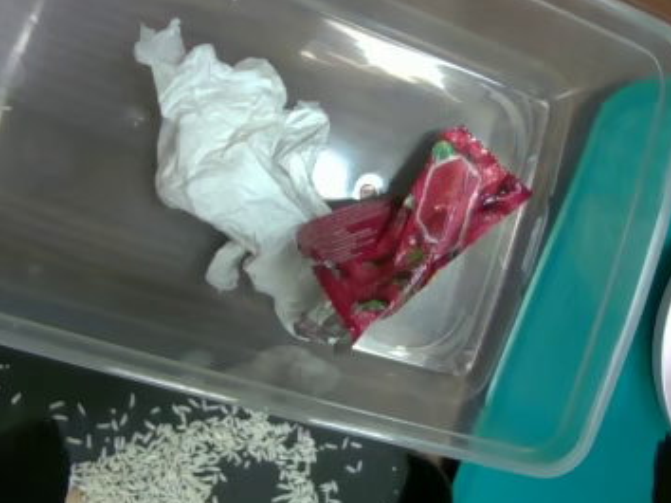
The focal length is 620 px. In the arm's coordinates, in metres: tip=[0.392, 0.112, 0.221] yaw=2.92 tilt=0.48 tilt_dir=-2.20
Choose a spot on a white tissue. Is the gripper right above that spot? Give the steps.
White tissue: pixel (237, 149)
Going straight down, the gripper lands at: (272, 295)
Offset right in the picture ≈ -0.017 m
Offset up in the picture ≈ 0.066 m
Picture right, in the arm's axes = (cos(yaw), sin(yaw)) = (cos(2.92), sin(2.92)) = (-0.976, 0.220)
Picture up, in the arm's axes = (-sin(yaw), cos(yaw)) = (-0.220, -0.976)
Move = offset right * picture right + offset up * picture up = -0.017 * (-0.976, 0.220) + 0.066 * (-0.220, -0.976) = (0.002, -0.068) m
Goal = tip + move = (0.392, 0.112) + (0.002, -0.068) = (0.394, 0.044) m
Length of the move = sqrt(0.002^2 + (-0.068)^2) = 0.068 m
Lined up (within 0.02 m)? 0.068 >= 0.02, so no
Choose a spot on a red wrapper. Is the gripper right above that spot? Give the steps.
Red wrapper: pixel (381, 243)
Going straight down, the gripper lands at: (272, 295)
Offset right in the picture ≈ 0.051 m
Offset up in the picture ≈ 0.025 m
Picture right, in the arm's axes = (cos(yaw), sin(yaw)) = (cos(2.92), sin(2.92)) = (-0.976, 0.220)
Picture up, in the arm's axes = (-sin(yaw), cos(yaw)) = (-0.220, -0.976)
Move = offset right * picture right + offset up * picture up = 0.051 * (-0.976, 0.220) + 0.025 * (-0.220, -0.976) = (-0.055, -0.013) m
Goal = tip + move = (0.392, 0.112) + (-0.055, -0.013) = (0.337, 0.099) m
Length of the move = sqrt((-0.055)^2 + (-0.013)^2) = 0.057 m
Lined up (within 0.02 m)? 0.057 >= 0.02, so no
